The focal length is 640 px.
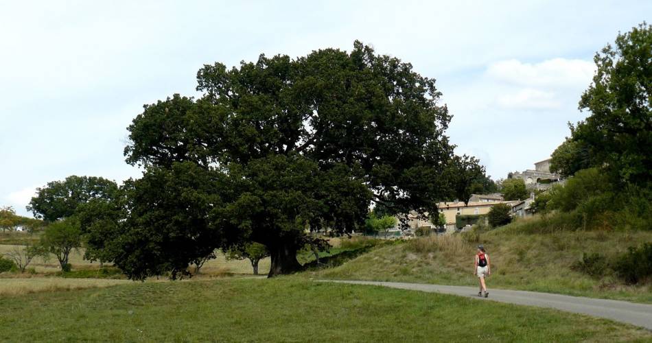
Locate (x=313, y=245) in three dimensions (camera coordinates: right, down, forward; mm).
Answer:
(-768, 4506, 38594)

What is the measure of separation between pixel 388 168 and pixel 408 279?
32.8ft

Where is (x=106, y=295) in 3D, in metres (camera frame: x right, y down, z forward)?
(-8.32, 4.68, 24.11)

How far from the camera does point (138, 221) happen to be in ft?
116

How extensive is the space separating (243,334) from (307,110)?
2284 centimetres

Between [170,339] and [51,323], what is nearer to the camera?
[170,339]

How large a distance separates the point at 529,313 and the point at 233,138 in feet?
79.3

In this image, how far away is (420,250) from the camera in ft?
109

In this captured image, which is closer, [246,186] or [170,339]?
[170,339]

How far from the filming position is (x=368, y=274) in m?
31.2

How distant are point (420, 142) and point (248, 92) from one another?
1106 centimetres

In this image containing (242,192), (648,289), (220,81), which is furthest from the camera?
(220,81)

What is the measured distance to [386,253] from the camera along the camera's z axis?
3384 cm

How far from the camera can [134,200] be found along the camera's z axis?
37000 mm

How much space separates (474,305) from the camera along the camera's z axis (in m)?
16.9

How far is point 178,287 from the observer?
84.7 feet

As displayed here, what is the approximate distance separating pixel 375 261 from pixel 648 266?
13.2 meters

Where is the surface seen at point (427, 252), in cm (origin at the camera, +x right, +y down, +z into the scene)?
(525, 418, 3306)

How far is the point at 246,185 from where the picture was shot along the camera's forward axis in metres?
34.2

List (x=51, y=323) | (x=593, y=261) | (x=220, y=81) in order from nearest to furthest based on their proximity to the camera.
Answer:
(x=51, y=323), (x=593, y=261), (x=220, y=81)

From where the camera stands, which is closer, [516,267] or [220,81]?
[516,267]

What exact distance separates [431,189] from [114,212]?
18.7 m

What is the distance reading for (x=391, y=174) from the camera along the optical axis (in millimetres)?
37750
